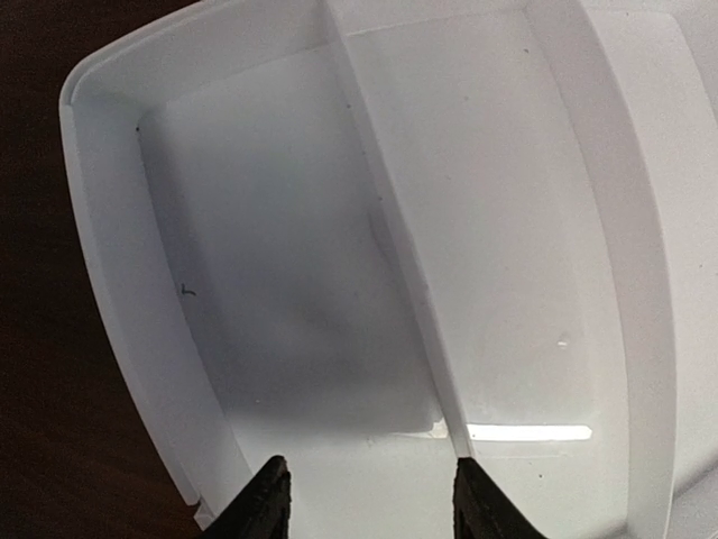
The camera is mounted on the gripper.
Which is further off, pixel x=486, y=70 or pixel x=120, y=84?
pixel x=486, y=70
how far apart pixel x=498, y=418 and pixel x=641, y=310
(in cm) Number only.
7.5
What's the camera depth reading for pixel x=327, y=83, in cm? Number only.
11.7
Determine whether pixel x=680, y=124 is positioned at a distance of less than 7cm from the camera.
No.
how far away is pixel x=641, y=310 from the camera in this shot
(in cm) Number only.
12.8
Checking: how far is pixel x=120, y=84 from pixel x=680, y=124, in cm? Number only.
22.3
